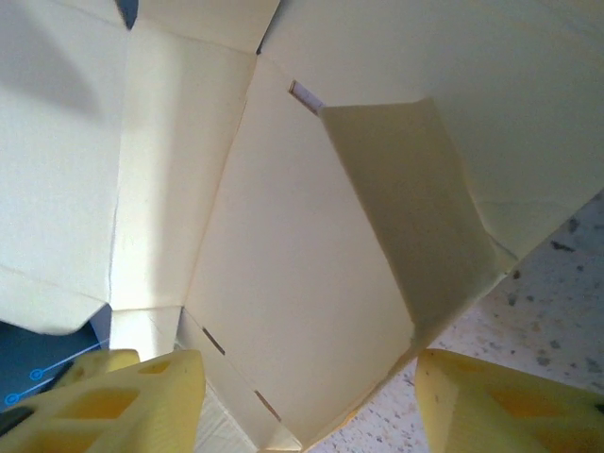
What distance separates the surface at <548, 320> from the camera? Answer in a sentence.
The range from the camera to the surface at <548, 320> is 0.09 meters.
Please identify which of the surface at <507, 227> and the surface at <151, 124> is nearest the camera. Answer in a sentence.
Measured from the camera, the closer of the surface at <507, 227> and the surface at <151, 124> is the surface at <507, 227>.
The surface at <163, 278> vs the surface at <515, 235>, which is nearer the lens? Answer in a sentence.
Comparing how far the surface at <163, 278> and the surface at <515, 235> are from the camera, the nearer is the surface at <515, 235>.
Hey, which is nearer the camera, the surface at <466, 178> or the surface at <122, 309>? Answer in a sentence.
Between the surface at <466, 178> and the surface at <122, 309>, the one that comes first in depth is the surface at <466, 178>.
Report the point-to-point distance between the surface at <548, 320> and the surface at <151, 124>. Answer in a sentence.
The distance from the surface at <548, 320> to the surface at <151, 124> is 0.14 meters.
